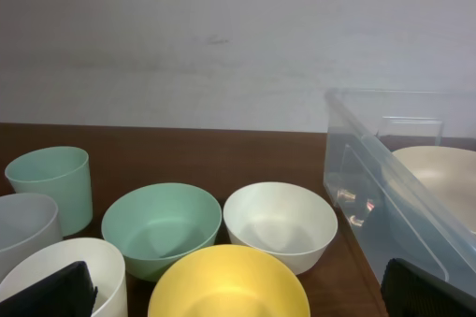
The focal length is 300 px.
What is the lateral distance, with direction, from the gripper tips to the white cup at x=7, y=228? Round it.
8 in left
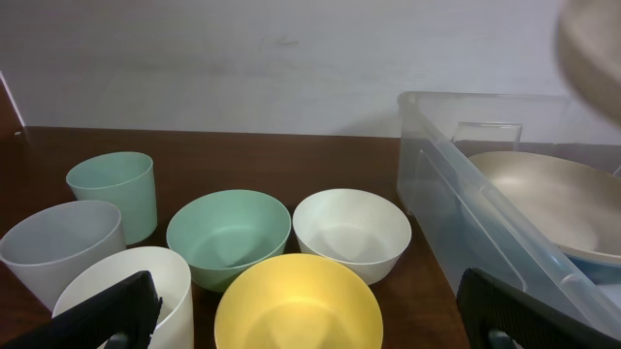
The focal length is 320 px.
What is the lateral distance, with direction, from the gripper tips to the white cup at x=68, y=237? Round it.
8 in left
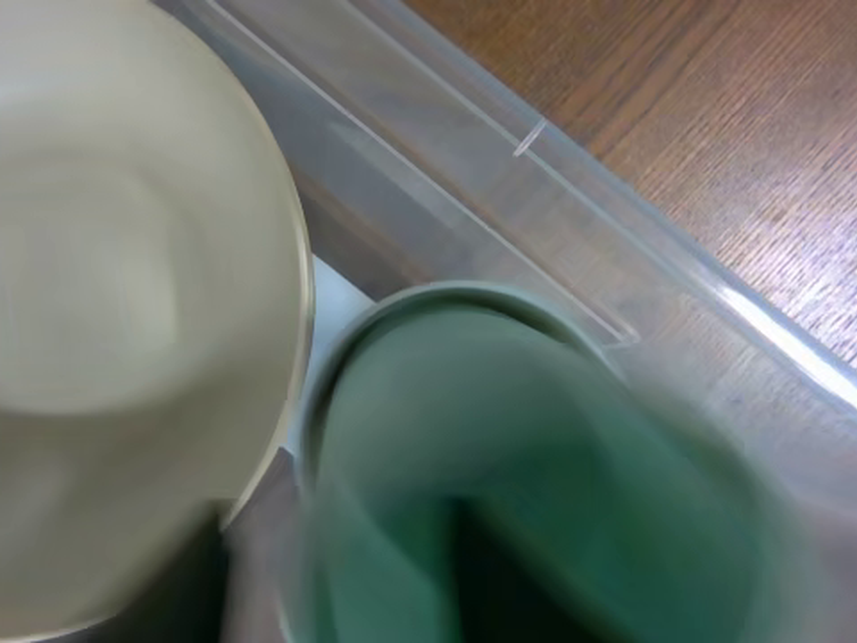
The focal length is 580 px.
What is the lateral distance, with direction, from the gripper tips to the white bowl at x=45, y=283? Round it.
4 in left
